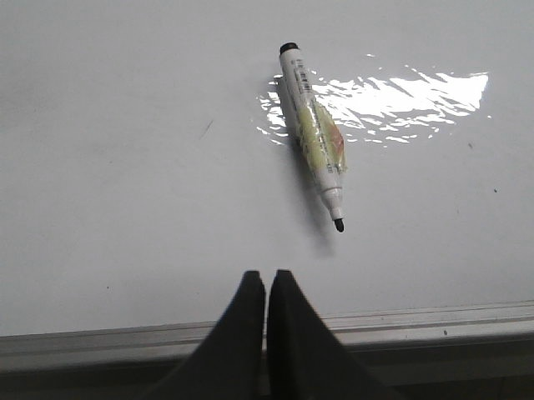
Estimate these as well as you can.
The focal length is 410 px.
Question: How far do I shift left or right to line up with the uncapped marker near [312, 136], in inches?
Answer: About 1.2 inches to the right.

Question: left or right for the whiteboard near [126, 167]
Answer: Left, that's it.

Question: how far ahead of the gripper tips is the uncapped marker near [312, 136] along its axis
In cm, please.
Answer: About 15.2 centimetres.

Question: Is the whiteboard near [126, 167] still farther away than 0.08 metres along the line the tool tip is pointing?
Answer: yes

